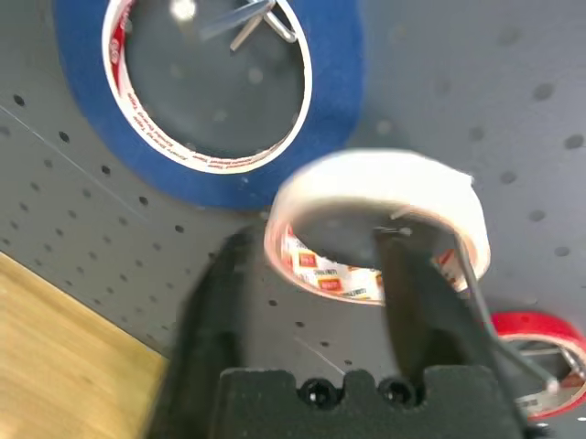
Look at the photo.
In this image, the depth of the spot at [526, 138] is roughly 139 millimetres.
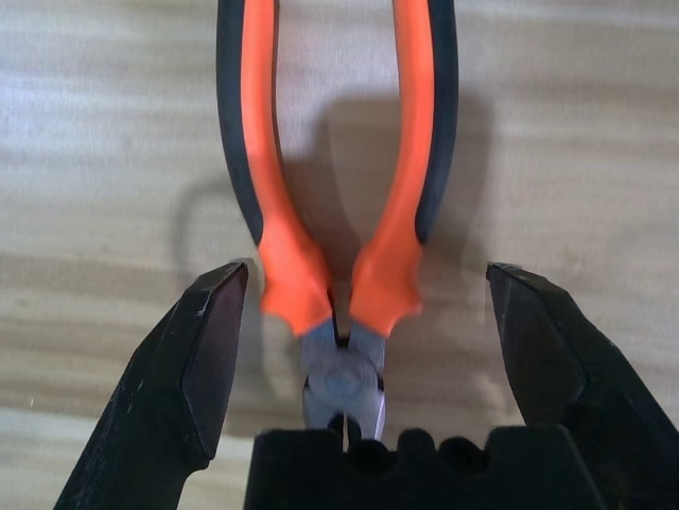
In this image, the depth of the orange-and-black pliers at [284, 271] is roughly 117 millimetres.
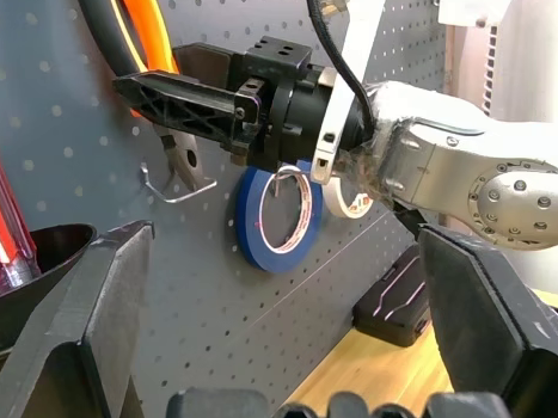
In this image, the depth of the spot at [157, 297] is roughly 337 millimetres.
